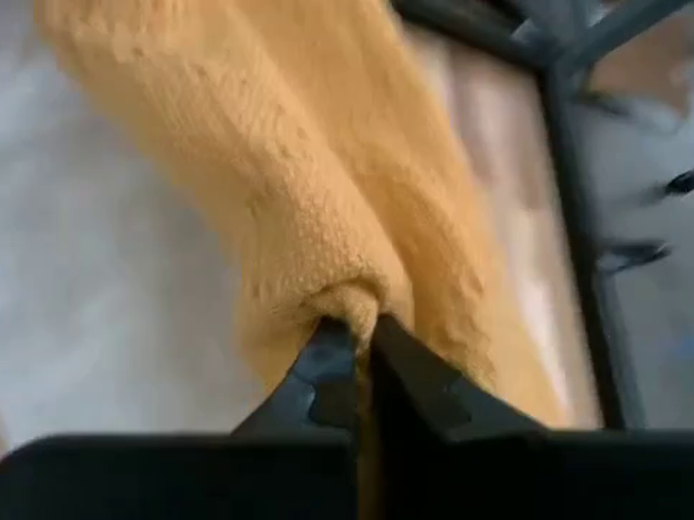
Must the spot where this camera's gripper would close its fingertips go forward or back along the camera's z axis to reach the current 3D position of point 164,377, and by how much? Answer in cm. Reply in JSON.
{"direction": "forward", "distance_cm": 5.4}

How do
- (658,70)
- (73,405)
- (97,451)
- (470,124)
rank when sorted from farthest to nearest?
(658,70) → (470,124) → (73,405) → (97,451)

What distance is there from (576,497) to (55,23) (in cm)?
14.7

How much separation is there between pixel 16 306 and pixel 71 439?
0.488 ft

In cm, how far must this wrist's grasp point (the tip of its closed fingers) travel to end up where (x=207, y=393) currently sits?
8.7

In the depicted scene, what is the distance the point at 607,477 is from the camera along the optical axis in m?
0.037

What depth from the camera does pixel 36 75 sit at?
0.167 metres

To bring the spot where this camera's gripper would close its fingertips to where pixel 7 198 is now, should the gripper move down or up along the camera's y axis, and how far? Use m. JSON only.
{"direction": "up", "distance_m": 0.040}

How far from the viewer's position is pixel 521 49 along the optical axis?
15.37 inches

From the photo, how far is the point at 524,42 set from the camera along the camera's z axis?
39.0 centimetres

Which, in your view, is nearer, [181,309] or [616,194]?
[181,309]

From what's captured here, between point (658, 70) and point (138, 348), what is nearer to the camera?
point (138, 348)

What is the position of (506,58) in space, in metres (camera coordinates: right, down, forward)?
(0.130, -0.165, 0.394)

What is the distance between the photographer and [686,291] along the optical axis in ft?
6.669

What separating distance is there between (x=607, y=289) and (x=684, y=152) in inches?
97.99

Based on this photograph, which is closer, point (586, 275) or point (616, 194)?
point (586, 275)

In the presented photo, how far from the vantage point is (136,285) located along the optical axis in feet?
0.547

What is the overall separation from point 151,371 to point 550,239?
0.303 metres

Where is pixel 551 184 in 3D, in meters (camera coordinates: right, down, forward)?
(0.160, -0.060, 0.382)

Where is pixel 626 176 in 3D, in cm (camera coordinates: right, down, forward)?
(114.3, -34.1, 200.8)

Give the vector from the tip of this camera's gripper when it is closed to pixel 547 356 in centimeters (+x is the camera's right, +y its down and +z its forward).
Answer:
(13.2, 4.6, 21.5)

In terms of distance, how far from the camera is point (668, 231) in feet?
6.807

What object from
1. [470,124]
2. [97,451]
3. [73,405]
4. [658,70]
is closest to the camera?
[97,451]

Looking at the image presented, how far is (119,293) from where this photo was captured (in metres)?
0.163

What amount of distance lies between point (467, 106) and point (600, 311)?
6.95 inches

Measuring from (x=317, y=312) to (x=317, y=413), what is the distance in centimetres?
4.1

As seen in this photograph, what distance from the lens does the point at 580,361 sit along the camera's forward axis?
0.338m
